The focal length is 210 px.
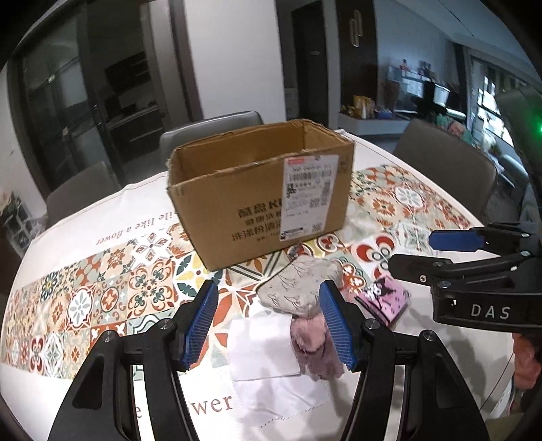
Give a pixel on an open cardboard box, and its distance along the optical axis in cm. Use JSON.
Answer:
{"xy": [261, 190], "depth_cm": 23.2}

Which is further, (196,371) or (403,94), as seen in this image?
(403,94)

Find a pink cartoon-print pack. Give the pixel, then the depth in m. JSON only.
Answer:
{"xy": [383, 298], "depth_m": 0.206}

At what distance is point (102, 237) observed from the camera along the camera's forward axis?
393 mm

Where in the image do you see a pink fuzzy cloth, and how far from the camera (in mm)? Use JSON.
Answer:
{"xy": [314, 345], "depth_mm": 174}

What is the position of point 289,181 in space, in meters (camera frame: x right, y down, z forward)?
(0.024, -0.056, 0.236)

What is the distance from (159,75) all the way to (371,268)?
66.46 inches

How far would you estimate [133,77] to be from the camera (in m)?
2.07

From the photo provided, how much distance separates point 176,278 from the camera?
297mm

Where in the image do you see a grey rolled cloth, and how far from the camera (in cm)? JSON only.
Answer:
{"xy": [298, 288], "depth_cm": 22.7}

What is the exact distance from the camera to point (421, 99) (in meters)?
2.24

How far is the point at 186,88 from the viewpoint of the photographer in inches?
40.43

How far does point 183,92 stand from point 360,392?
1.54 m

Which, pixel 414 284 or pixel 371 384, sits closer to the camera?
pixel 371 384

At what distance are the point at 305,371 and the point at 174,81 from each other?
1.61m

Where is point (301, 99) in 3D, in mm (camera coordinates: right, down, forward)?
(557, -2213, 2999)

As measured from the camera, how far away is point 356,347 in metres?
0.07

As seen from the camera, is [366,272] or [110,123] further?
[110,123]

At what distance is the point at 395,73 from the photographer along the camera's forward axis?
1877 millimetres

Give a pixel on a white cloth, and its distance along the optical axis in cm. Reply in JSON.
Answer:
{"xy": [261, 345], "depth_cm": 21.4}

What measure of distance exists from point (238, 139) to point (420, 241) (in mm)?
361

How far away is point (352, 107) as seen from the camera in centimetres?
203.3
